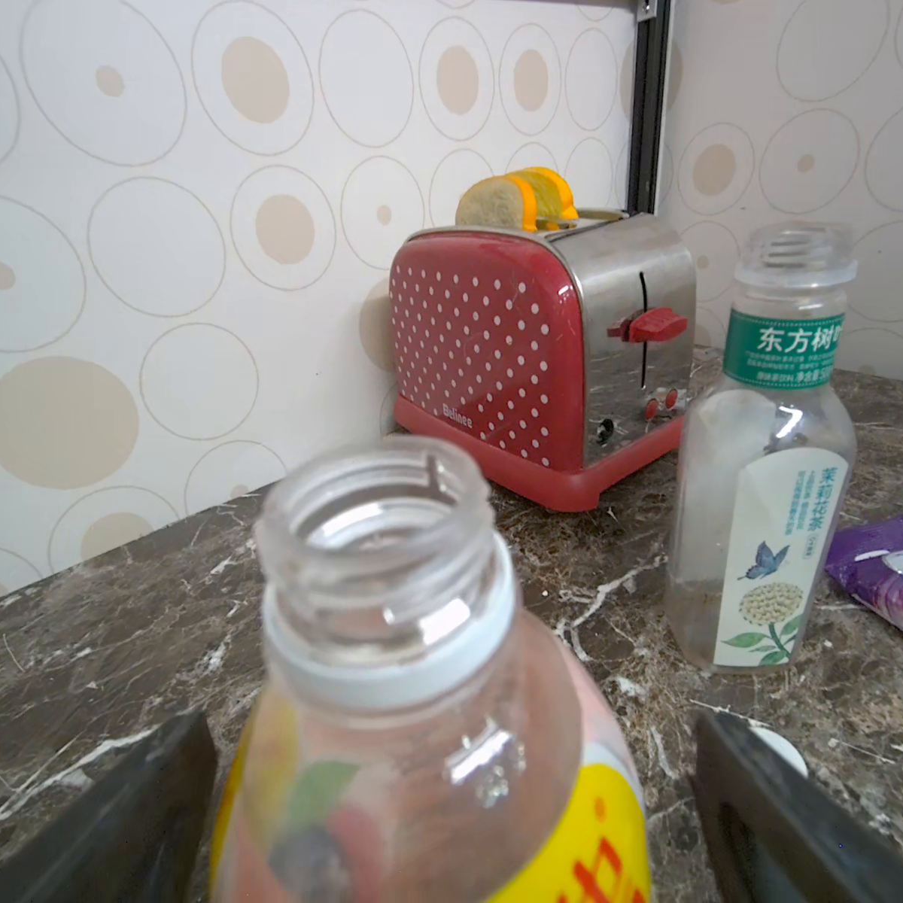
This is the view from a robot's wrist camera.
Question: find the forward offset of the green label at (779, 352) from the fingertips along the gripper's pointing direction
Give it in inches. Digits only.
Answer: 5.3

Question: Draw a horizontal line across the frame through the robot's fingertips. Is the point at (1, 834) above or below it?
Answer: below

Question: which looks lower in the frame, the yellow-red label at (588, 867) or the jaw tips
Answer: the yellow-red label at (588, 867)

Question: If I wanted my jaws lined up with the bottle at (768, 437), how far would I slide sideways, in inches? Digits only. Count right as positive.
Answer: 5.2

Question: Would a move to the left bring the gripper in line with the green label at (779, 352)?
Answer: no

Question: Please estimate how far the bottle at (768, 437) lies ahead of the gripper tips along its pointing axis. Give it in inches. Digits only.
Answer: 5.1

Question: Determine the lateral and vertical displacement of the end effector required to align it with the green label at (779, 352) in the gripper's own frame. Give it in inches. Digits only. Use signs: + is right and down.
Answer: [5.2, -1.1]

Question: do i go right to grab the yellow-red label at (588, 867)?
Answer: yes

